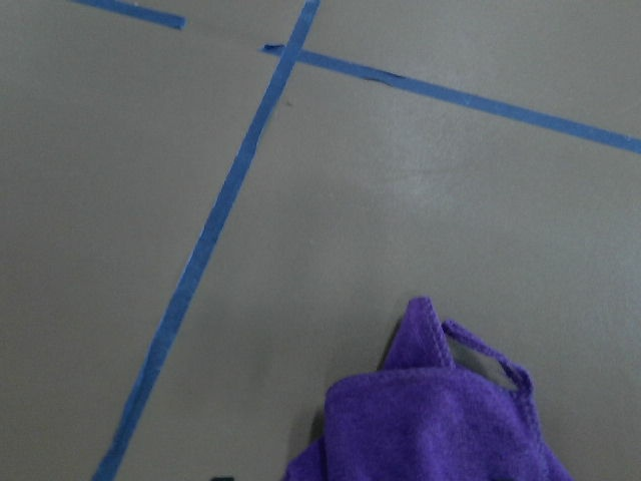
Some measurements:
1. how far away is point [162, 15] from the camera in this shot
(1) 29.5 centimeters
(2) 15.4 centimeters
(1)
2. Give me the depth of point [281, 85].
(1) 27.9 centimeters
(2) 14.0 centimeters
(1)
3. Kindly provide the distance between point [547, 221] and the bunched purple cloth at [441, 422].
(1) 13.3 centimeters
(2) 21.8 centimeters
(1)
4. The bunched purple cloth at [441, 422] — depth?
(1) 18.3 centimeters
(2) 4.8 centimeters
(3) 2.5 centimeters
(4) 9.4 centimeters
(1)
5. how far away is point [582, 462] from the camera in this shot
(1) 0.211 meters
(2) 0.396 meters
(1)
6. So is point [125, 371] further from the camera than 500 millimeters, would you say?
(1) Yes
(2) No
(2)
